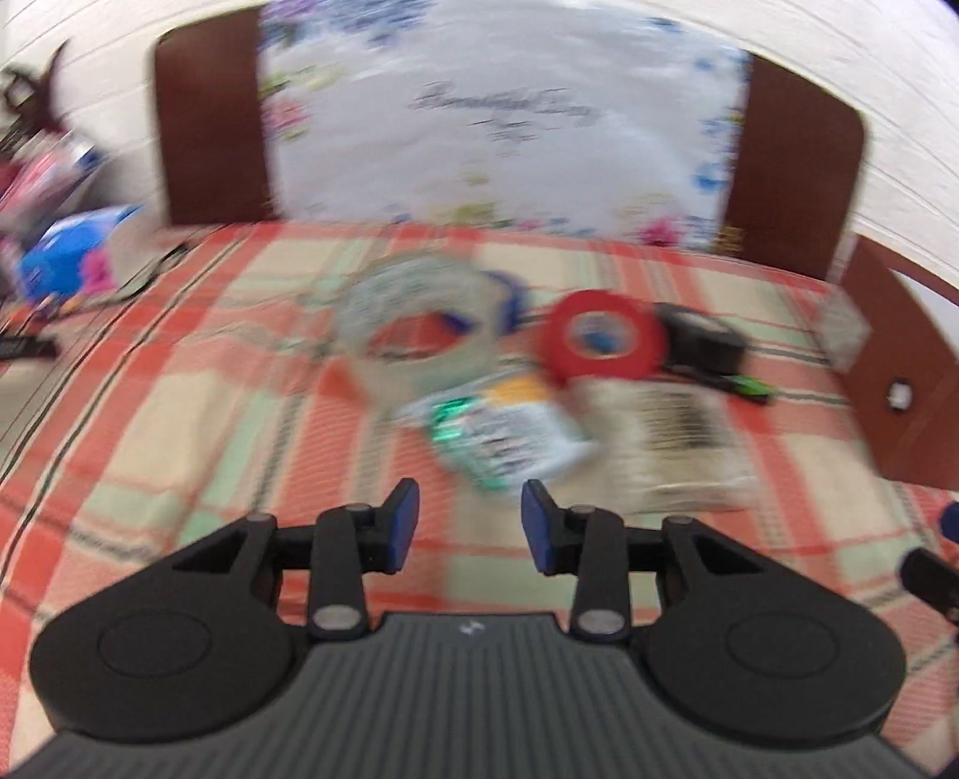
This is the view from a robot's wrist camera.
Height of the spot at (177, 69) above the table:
18.4 centimetres
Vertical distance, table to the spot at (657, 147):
9.6 centimetres
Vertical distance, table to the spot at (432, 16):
20.0 centimetres
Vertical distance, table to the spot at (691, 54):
20.3 centimetres
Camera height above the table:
16.5 centimetres
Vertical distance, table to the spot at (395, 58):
15.8 centimetres
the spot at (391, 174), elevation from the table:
4.1 centimetres
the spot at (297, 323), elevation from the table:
0.0 centimetres
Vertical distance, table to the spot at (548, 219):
0.0 centimetres
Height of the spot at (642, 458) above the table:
2.3 centimetres
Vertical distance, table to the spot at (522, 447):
2.2 centimetres
